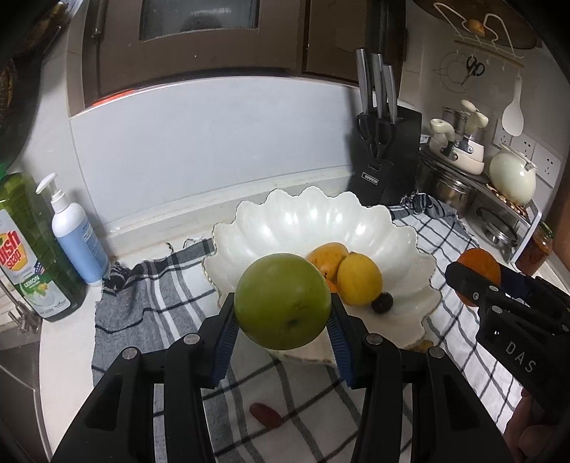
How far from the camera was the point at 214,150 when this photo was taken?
313mm

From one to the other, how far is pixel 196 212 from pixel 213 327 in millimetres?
300

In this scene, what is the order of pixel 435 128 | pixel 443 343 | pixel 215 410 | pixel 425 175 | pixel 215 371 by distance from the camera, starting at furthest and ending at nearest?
pixel 425 175 > pixel 435 128 > pixel 443 343 > pixel 215 410 > pixel 215 371

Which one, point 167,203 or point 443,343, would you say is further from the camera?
point 167,203

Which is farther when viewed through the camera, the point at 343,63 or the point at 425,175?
the point at 425,175

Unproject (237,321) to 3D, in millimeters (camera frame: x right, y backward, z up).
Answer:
(-21, -97, -37)

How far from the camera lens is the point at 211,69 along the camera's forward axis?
0.251m

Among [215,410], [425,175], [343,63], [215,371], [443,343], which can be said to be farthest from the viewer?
[425,175]

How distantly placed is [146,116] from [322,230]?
0.322 metres

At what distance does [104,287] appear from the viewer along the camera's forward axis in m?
0.240

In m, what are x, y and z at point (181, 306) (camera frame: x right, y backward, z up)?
(-0.128, -0.251, -0.082)

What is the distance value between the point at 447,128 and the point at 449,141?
4.20 inches

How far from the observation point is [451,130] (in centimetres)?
31.4

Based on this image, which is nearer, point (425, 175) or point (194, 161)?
point (194, 161)

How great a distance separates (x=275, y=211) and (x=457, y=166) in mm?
474

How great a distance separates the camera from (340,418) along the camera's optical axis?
159 mm

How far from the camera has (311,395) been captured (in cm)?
18.1

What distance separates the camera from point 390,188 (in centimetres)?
40.6

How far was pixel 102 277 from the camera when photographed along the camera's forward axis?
252 millimetres

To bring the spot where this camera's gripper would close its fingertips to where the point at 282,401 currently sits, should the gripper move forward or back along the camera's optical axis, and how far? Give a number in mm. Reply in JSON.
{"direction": "forward", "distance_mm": 44}

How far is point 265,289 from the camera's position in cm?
8.8

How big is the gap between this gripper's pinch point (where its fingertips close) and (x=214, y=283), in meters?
0.103

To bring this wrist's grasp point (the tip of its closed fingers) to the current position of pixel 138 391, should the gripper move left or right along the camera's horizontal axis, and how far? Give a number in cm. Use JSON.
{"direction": "left", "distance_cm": 4.5}

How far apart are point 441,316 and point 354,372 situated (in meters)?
0.287

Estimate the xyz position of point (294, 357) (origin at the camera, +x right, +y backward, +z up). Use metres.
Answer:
(0.009, -0.146, -0.085)

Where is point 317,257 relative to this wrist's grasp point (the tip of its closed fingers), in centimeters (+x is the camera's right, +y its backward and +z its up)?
(4.5, -14.3, 1.5)

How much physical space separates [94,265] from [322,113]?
18.42 inches
